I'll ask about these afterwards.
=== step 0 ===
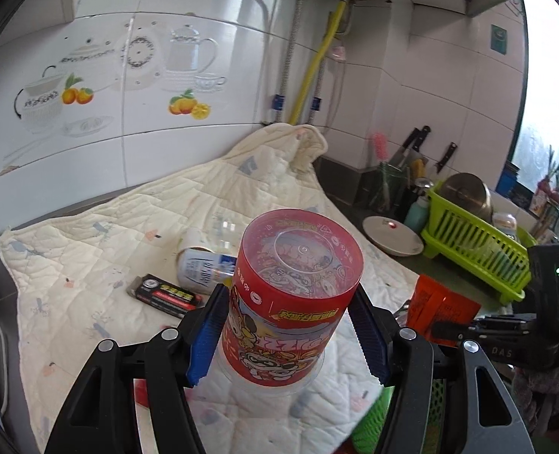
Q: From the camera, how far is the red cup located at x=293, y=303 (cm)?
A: Around 8.6 centimetres
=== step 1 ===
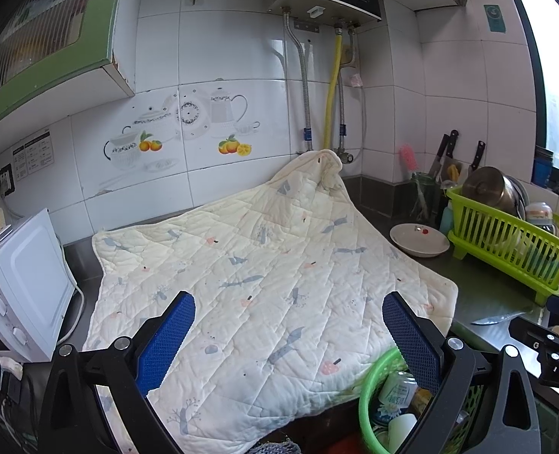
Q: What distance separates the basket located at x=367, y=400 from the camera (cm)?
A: Around 26.6 centimetres
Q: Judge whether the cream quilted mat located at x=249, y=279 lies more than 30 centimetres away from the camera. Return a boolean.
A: True
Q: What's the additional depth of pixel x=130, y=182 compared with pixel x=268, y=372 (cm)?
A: Around 23.8 centimetres
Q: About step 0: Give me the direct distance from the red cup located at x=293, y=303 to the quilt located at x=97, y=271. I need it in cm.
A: Around 43.1 centimetres
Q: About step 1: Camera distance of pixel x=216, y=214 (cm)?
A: Around 65.3 centimetres
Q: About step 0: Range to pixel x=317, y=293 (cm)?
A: Around 8.7 centimetres
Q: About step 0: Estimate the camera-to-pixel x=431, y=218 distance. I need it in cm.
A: Around 53.5 centimetres
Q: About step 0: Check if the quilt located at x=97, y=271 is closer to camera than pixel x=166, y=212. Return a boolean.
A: True
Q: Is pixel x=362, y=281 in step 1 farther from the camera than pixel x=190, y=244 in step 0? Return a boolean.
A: True
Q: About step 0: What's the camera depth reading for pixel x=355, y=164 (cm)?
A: Around 74.2 centimetres
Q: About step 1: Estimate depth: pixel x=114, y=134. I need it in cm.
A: Around 47.1 centimetres
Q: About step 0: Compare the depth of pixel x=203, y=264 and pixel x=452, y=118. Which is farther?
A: Pixel x=452, y=118
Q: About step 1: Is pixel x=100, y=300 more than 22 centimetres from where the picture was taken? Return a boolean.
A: True
